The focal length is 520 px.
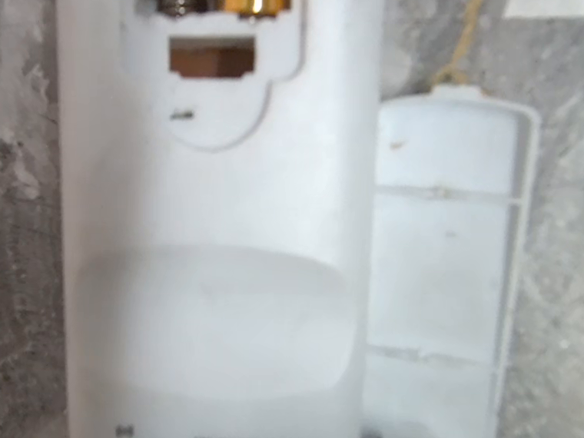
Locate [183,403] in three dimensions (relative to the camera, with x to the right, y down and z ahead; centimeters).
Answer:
(-1.7, 2.6, 7.8)

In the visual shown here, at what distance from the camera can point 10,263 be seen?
0.099 m

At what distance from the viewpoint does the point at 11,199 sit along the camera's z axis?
0.097m

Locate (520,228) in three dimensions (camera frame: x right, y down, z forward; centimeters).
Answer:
(3.6, 0.1, 9.2)

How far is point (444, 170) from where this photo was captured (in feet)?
0.299

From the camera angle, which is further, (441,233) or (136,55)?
(441,233)

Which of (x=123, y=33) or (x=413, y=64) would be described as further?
(x=413, y=64)

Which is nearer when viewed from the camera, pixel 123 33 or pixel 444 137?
pixel 123 33

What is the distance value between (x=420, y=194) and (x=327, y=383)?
0.110 feet

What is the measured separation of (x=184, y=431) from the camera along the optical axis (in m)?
0.078

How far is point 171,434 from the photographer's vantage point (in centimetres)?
7.8

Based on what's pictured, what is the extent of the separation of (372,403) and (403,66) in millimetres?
56

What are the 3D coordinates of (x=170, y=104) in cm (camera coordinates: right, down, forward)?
(-1.7, -1.5, 7.0)

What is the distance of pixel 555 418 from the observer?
97 millimetres

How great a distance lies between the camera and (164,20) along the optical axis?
69mm

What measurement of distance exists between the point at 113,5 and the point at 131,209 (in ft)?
0.088

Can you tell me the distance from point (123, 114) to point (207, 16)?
0.057 feet

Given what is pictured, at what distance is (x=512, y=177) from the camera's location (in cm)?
9.1

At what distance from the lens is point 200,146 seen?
2.81 inches
